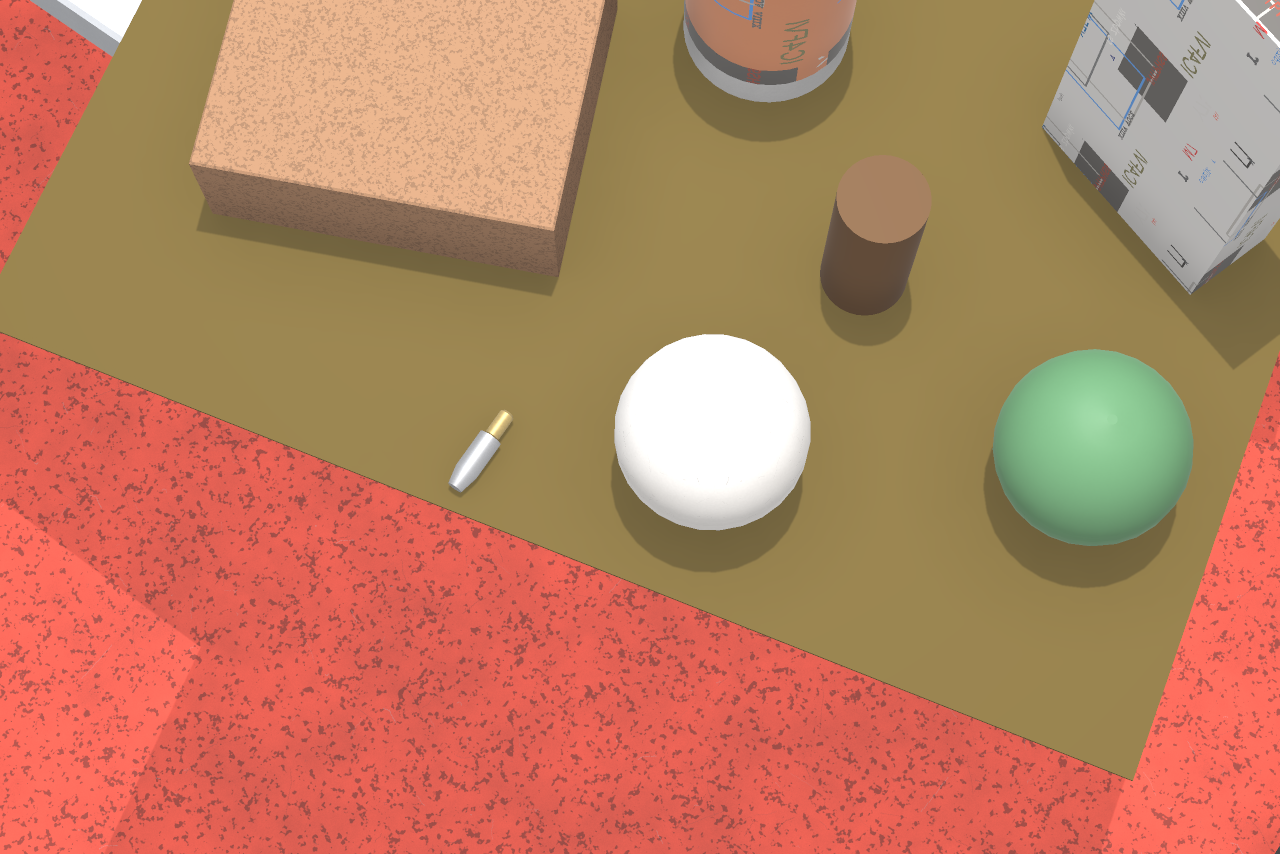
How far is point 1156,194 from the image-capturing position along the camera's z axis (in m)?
0.786

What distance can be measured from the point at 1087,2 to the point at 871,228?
16.7 cm

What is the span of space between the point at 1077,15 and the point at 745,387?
222 mm

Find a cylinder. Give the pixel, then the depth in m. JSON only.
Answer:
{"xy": [874, 234], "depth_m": 0.744}

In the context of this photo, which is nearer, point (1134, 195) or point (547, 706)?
point (1134, 195)

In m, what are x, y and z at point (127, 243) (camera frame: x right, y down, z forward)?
(-0.187, -0.067, 0.820)

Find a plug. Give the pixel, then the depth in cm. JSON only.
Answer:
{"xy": [479, 452], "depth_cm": 78.8}

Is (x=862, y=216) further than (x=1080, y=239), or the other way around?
(x=1080, y=239)

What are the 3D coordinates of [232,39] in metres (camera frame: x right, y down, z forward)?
(-0.143, -0.136, 0.791)

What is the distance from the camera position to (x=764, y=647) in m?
1.583

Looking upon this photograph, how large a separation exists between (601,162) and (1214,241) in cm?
22.2

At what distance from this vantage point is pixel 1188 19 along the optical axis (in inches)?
27.24

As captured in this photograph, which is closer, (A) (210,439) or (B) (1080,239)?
(B) (1080,239)

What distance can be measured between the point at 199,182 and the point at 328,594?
829mm

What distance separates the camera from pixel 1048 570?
0.785 metres

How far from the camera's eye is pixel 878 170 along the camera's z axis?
751 millimetres

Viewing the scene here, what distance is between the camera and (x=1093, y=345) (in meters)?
0.808

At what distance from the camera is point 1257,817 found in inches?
61.00

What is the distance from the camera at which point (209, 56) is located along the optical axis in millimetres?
841
